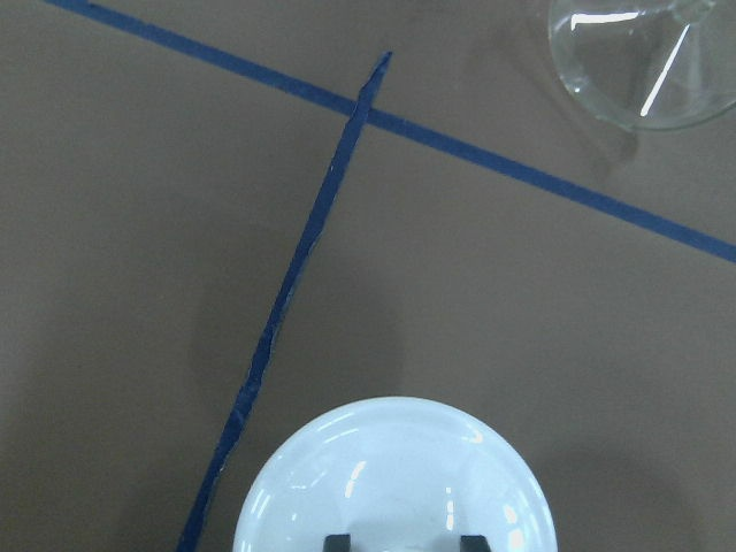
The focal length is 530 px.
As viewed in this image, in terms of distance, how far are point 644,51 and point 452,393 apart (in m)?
0.218

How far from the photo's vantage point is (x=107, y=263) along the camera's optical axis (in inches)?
10.98

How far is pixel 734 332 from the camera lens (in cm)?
28.6

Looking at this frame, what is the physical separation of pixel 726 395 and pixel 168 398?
293mm

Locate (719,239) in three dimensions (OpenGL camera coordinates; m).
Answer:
(0.191, 0.021, -0.290)

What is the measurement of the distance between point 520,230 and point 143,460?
0.229 metres

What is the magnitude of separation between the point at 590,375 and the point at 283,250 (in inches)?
6.89

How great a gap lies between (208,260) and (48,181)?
9.5 cm

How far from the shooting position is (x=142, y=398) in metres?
0.273

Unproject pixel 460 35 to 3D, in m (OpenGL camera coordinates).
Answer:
(0.051, 0.135, -0.295)

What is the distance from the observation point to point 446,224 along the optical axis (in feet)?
0.937

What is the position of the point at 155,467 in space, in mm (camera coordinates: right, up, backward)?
(-108, -96, -270)

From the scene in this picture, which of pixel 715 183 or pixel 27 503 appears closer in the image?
pixel 27 503

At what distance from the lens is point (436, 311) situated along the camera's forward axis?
0.282m

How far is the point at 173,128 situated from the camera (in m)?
0.286

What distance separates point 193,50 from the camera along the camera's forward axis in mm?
289

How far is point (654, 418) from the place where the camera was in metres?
0.281

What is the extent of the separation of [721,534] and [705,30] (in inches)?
10.82

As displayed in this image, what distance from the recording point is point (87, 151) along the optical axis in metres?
0.284
